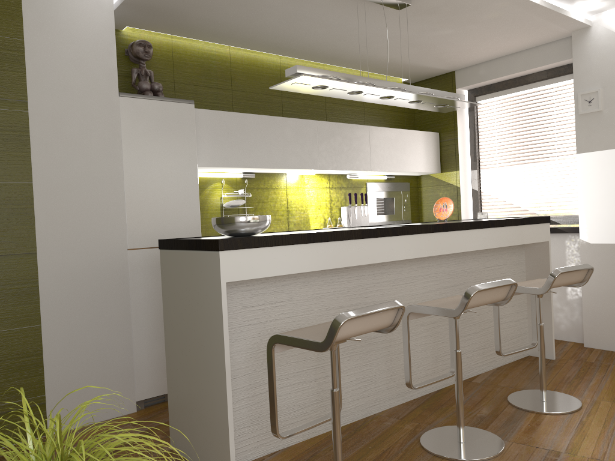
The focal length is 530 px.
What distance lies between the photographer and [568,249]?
4712mm

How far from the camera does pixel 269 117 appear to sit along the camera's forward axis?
14.2ft

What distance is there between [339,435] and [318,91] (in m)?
2.01

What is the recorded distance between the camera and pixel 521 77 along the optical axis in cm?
514

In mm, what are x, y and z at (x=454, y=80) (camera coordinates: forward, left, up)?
(5536, -1532, 1564)

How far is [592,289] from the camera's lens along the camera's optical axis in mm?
4460

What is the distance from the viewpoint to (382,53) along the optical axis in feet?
15.8

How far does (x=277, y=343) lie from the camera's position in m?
2.17

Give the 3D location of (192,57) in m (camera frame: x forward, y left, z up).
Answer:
(4.28, 0.93, 1.39)

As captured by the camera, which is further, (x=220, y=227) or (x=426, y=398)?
(x=426, y=398)

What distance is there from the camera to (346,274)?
3.11m

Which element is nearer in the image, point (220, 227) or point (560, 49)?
point (220, 227)

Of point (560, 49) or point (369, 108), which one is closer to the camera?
point (560, 49)

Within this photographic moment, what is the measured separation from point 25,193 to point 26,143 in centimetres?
29

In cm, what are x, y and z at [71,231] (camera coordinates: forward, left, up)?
(325, 144, -1)

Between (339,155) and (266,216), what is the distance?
220 cm

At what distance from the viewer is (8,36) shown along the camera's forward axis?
10.0ft

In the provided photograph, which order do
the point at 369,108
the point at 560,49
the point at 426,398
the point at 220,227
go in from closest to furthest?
the point at 220,227 < the point at 426,398 < the point at 560,49 < the point at 369,108

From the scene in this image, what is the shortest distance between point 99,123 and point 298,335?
2.08 meters

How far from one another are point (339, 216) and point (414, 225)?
6.89 ft

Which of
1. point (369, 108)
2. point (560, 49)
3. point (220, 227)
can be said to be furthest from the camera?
point (369, 108)

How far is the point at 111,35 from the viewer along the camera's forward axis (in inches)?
135

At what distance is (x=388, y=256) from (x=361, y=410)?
3.10 ft
